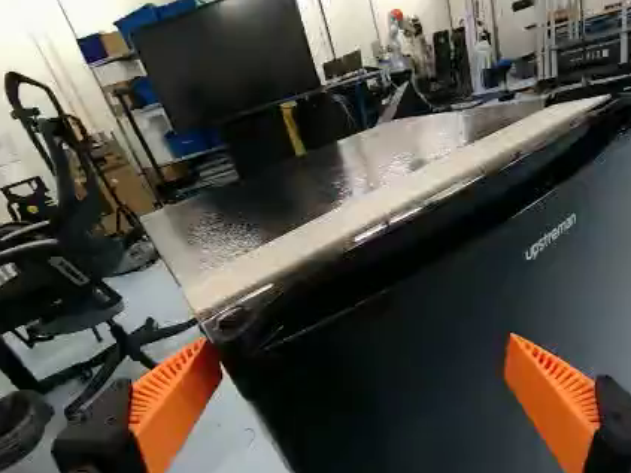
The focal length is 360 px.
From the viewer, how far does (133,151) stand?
4.66 metres

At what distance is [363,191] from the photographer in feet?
0.90

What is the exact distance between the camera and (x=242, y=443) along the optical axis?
106.1 cm

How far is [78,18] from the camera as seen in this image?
4450 mm

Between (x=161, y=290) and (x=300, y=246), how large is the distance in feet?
8.49

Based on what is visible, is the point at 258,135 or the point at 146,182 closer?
the point at 258,135

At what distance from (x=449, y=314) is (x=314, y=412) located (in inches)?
3.78

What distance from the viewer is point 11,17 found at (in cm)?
408.4

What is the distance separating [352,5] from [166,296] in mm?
6487

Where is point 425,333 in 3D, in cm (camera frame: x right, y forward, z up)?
(6.4, 19.5, -5.7)

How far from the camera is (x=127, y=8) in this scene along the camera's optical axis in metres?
4.74

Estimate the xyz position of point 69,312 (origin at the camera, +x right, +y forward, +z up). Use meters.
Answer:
(-0.819, 1.311, -0.264)

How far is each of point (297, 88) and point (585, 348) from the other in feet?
11.76

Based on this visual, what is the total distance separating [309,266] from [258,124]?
12.333 feet

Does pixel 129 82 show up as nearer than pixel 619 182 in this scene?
No

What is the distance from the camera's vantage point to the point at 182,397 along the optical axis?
144mm

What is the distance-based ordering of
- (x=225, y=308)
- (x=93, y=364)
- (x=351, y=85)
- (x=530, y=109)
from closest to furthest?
1. (x=225, y=308)
2. (x=530, y=109)
3. (x=93, y=364)
4. (x=351, y=85)

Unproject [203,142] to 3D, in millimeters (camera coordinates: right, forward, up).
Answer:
(-1283, 4541, 1084)

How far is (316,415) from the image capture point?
0.17m

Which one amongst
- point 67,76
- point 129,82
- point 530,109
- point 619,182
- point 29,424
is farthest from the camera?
point 67,76

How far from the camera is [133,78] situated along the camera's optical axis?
352.8 cm

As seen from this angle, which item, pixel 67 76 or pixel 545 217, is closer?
pixel 545 217

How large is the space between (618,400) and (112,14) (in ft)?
18.91
